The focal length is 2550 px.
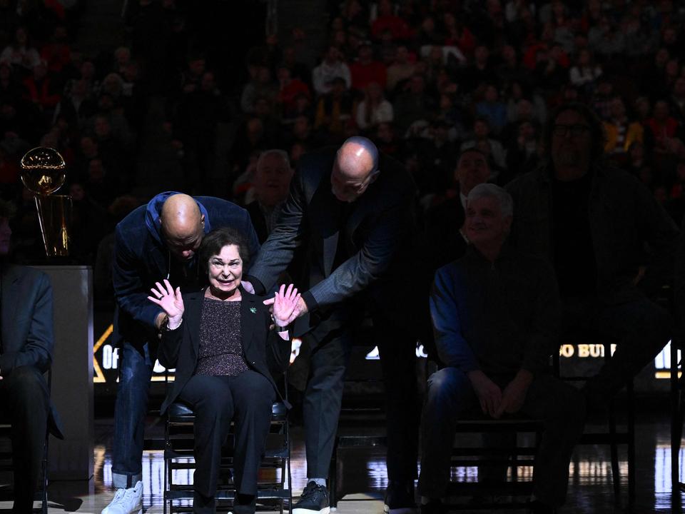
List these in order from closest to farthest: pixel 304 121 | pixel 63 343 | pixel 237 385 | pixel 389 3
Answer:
pixel 237 385, pixel 63 343, pixel 304 121, pixel 389 3

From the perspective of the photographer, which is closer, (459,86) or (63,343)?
(63,343)

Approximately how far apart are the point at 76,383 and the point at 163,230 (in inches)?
102

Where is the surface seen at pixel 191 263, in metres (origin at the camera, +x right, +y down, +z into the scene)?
(-0.73, 0.03, 12.26)

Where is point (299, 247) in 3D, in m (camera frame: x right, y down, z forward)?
(-0.21, -0.05, 12.67)

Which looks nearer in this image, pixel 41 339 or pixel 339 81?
pixel 41 339

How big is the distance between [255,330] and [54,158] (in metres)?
2.96

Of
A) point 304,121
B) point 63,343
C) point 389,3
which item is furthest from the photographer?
point 389,3

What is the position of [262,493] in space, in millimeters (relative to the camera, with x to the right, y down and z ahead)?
(-362, 1077, 11619)

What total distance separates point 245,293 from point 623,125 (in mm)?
15416

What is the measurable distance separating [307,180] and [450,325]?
127 centimetres

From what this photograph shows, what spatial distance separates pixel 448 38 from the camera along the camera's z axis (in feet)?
98.6

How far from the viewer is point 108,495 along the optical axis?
13318 mm

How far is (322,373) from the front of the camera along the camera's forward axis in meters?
12.3

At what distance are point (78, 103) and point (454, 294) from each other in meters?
16.3

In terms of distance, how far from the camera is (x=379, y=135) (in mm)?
25092

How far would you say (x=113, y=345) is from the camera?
1245 centimetres

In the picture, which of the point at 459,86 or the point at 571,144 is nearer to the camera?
the point at 571,144

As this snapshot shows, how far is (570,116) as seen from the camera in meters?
13.0

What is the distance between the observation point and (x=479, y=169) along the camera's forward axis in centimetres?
1543

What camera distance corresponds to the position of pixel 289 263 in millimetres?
12720

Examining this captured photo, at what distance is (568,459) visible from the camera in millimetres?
11285

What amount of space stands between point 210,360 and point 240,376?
23 centimetres
